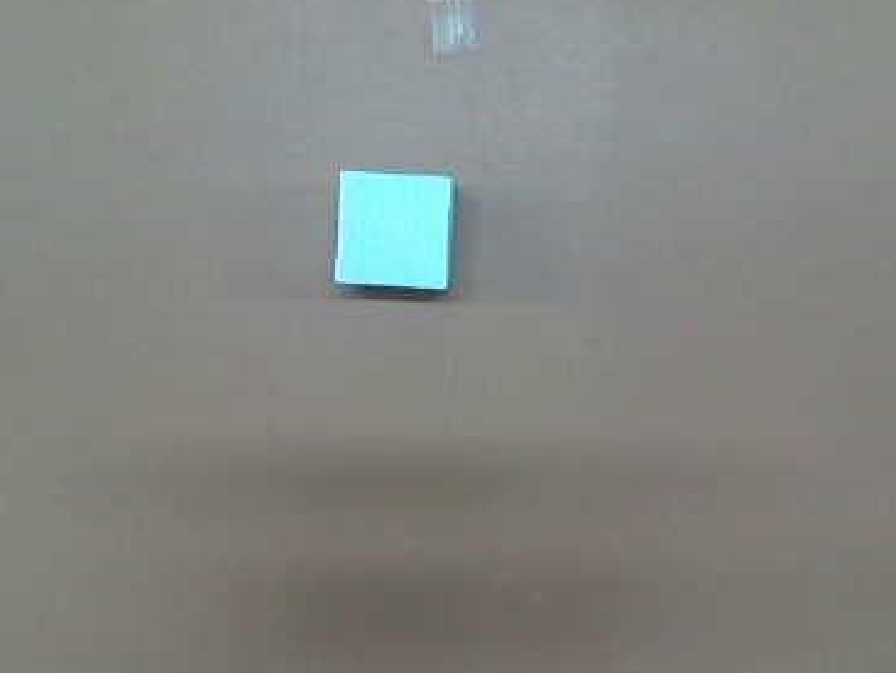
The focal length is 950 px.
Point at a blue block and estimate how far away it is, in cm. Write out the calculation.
Pixel: (395, 219)
Opposite edges: (340, 227), (452, 234)
Size in the image = √((452 - 340)² + (234 - 227)²) = 112 px
Physical size ≈ 6.1 cm
Depth = focal length × physical size / size in the image = 950 × 6.1 / 112 = 51.7 cm
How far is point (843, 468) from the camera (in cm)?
59.4
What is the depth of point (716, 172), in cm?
56.1
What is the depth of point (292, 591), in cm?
61.1
